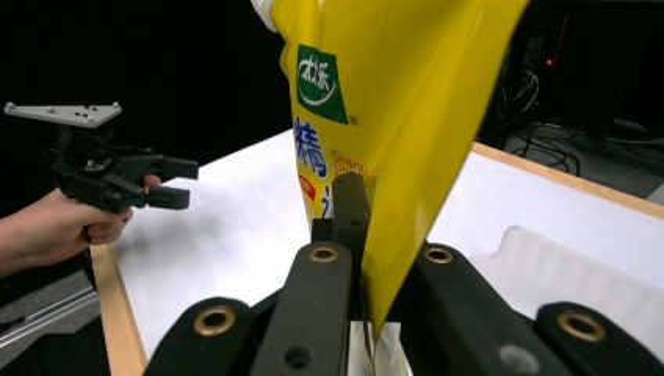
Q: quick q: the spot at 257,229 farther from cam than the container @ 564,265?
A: yes
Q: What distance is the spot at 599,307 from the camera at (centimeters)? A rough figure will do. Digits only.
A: 23
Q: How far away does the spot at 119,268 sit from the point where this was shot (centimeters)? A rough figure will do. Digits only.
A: 42
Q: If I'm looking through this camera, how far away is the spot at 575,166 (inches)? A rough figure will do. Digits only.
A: 59
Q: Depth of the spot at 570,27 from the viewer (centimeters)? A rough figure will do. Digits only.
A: 160
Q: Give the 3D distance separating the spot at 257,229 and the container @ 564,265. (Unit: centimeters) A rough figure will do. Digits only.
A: 33
